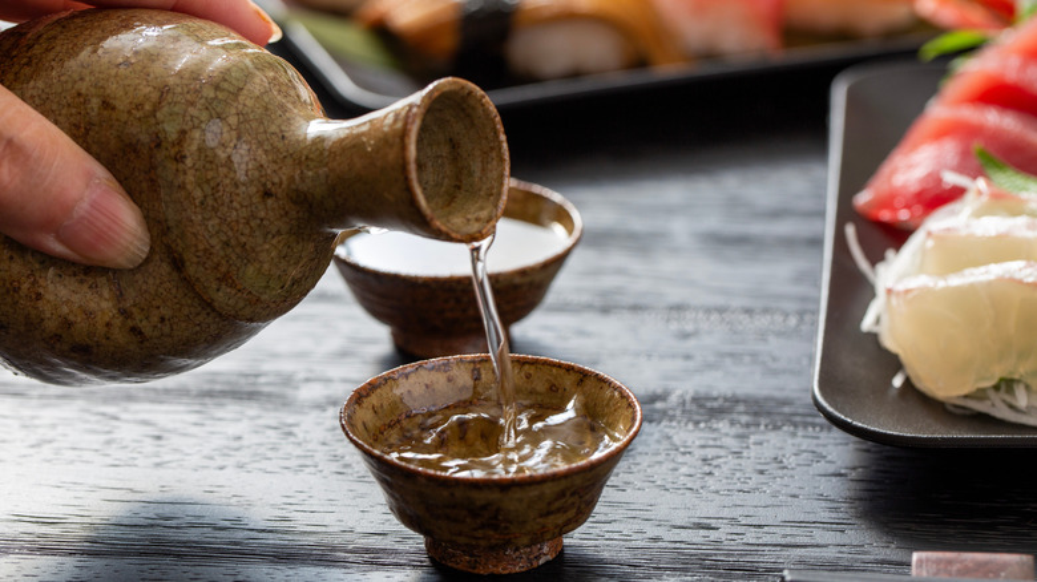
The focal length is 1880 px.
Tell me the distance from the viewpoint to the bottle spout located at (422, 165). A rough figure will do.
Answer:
Depth: 0.36 m.
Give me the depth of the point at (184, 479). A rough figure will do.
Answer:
Roughly 0.42 m from the viewpoint.
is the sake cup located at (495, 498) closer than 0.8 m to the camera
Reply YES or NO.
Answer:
YES
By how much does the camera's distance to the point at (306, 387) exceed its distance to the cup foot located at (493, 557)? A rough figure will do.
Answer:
Looks like 0.10 m.
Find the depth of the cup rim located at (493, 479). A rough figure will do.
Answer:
Around 0.35 m.
